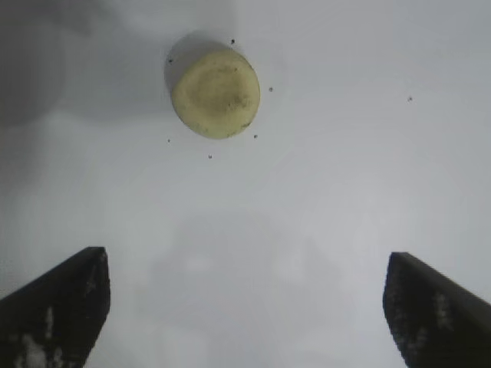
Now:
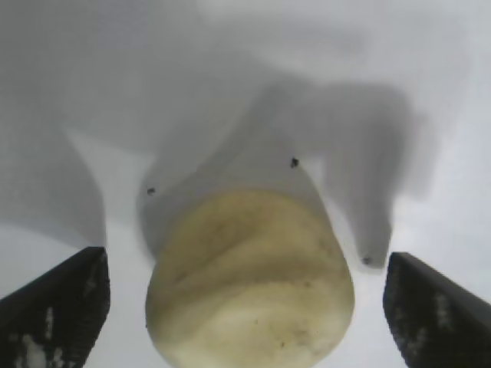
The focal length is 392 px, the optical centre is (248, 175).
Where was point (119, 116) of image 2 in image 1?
[158, 28]
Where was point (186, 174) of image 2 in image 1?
[186, 52]
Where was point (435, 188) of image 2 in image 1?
[291, 50]
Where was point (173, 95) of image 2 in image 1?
[180, 17]
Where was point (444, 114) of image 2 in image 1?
[288, 17]
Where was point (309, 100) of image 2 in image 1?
[235, 15]
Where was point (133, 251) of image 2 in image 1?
[163, 94]
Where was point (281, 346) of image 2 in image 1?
[229, 105]
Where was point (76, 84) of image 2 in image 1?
[141, 16]
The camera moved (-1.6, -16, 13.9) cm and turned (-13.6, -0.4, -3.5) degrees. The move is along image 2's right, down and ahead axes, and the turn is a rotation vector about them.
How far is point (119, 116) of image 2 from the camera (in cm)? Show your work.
Same point in image 1: (158, 28)
Lens distortion: small
Without the rotation = (158, 28) rotated by (13.6, 0.4, 3.5) degrees = (163, -97)
Parallax in y = -97 − 116 = -213 px
Pixels from centre = -97 − 175 = -272 px
Depth = (focal length × move down − pixels from centre × move ahead) ÷ parallax = (392 × (-16) − (-272) × 13.9) ÷ (-213) = (-6272 − (-3780.8)) ÷ (-213) = -2491.2 ÷ (-213) = 11.7 cm
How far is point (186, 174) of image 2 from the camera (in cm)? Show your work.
Same point in image 1: (186, 52)
Lens distortion: small
Without the rotation = (186, 52) rotated by (13.6, 0.4, 3.5) degrees = (193, -65)
Parallax in y = -65 − 174 = -239 px
Pixels from centre = -65 − 175 = -240 px
Depth = (focal length × move down − pixels from centre × move ahead) ÷ parallax = (392 × (-16) − (-240) × 13.9) ÷ (-239) = (-6272 − (-3336)) ÷ (-239) = -2936 ÷ (-239) = 12.3 cm
